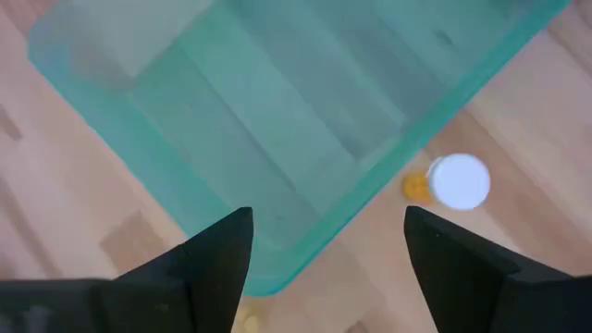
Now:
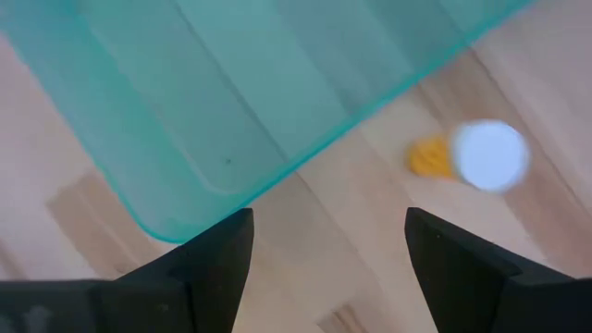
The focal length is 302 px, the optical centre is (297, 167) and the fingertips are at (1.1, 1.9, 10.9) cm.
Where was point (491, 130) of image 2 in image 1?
[461, 162]
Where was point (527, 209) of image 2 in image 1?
[518, 229]
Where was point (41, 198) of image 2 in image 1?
[96, 237]
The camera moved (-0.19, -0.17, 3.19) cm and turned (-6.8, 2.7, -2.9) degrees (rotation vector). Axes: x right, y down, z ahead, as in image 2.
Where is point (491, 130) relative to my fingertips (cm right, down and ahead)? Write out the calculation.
Match in image 1: (461, 162)
Lens distortion: small
With the camera's turn undone = (461, 162) rotated by (6.8, -2.7, 2.9) degrees = (445, 134)
Parallax in x = 445 − 491 = -46 px
Pixels from centre = 445 − 297 = 148 px
Depth = (focal length × move right − pixels from centre × move ahead) / parallax = (302 × (-0.19) − 148 × 3.19) / (-46) = (-57.38 − 472.12) / (-46) = -529.5 / (-46) = 11.5 cm
Right of the camera = (x − centre x) × depth / focal length = (491 − 297) × 11.5 / 302 = 7.4 cm
Down from the camera = (y − centre y) × depth / focal length = (130 − 167) × 11.5 / 302 = -1.4 cm
Offset = (right, down, depth) − fingertips = (7.4, -1.4, 11.5) − (1.1, 1.9, 10.9) = (6.3, -3.3, 0.6) cm
Would closing now pinch that exact spot? no
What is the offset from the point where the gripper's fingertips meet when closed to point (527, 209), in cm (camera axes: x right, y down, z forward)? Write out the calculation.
Match in image 1: (518, 229)
Lens distortion: small
With the camera's turn undone = (518, 229) rotated by (6.8, -2.7, 2.9) degrees = (491, 201)
Parallax in x = 491 − 527 = -36 px
Pixels from centre = 491 − 297 = 194 px
Depth = (focal length × move right − pixels from centre × move ahead) / parallax = (302 × (-0.19) − 194 × 3.19) / (-36) = (-57.38 − 618.86) / (-36) = -676.24 / (-36) = 18.8 cm
Right of the camera ≈ 14.6 cm
Down from the camera ≈ 2.6 cm
Offset = (right, down, depth) − fingertips = (14.6, 2.6, 18.8) − (1.1, 1.9, 10.9) = (13.5, 0.7, 7.9) cm
Would closing now pinch that exact spot? no
